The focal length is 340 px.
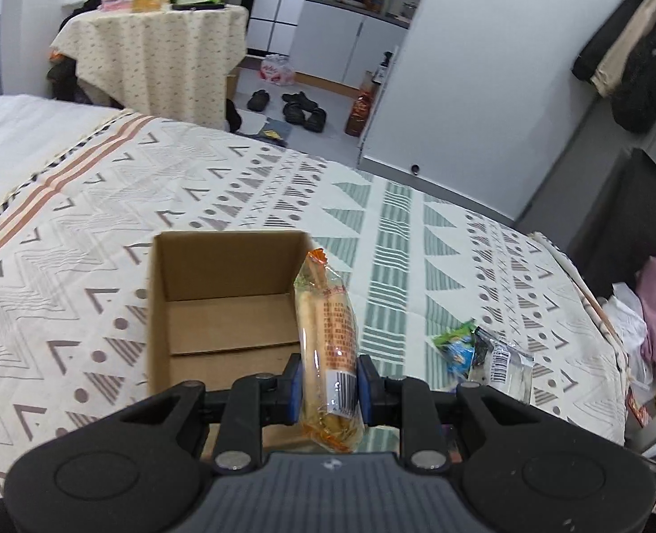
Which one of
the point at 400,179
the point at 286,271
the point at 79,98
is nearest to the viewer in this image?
the point at 286,271

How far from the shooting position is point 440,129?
142.3cm

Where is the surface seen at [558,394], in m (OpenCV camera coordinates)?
(0.338, 0.184, 0.375)

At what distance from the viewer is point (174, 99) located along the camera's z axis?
0.75m

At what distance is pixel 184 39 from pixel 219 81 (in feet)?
0.62

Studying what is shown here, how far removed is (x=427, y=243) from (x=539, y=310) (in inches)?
9.32

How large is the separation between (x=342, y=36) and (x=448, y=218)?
2232mm

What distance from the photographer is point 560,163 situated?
1297 millimetres

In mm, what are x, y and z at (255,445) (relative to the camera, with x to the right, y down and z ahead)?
(-16, 39, 64)

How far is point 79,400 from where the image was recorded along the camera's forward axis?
231 millimetres

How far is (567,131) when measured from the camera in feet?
3.96

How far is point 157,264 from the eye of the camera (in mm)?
272

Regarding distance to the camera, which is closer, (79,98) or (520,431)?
(520,431)

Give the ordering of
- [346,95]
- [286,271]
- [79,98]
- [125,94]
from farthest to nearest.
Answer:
[346,95] → [79,98] → [125,94] → [286,271]

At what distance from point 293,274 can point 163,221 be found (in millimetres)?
218

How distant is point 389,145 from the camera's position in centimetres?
155.2

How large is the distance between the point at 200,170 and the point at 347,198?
0.871 ft

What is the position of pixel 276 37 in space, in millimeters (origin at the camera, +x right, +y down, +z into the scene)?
(-481, -2160, 2567)

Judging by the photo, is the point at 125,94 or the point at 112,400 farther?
the point at 125,94

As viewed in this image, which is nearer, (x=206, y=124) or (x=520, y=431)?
(x=520, y=431)

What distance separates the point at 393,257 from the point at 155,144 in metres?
0.50

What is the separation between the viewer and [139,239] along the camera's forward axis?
0.39 meters

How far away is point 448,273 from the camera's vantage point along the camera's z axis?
50.4cm
